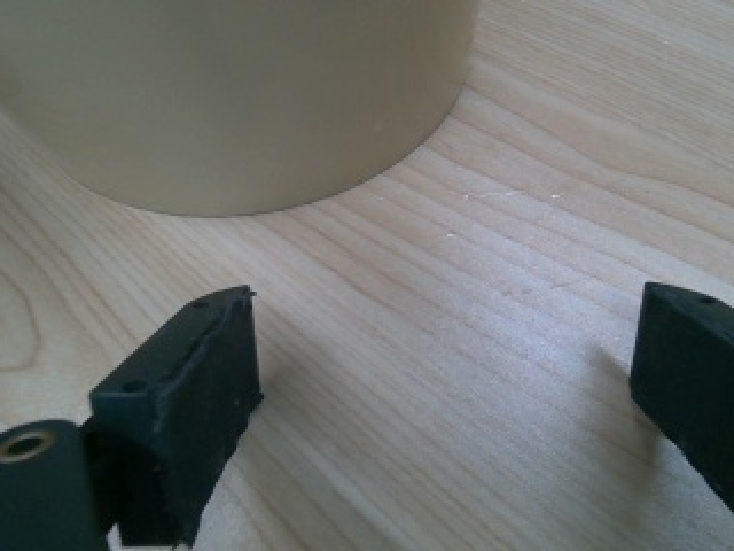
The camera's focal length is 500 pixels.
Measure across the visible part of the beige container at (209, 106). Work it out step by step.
Real size ≈ 10.1 cm
Opposite edges: (1, 107), (448, 107)
Size in the image = 448 − 1 = 447 px
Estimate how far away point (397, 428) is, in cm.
9.8
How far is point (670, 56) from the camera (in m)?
0.153
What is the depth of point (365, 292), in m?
0.113
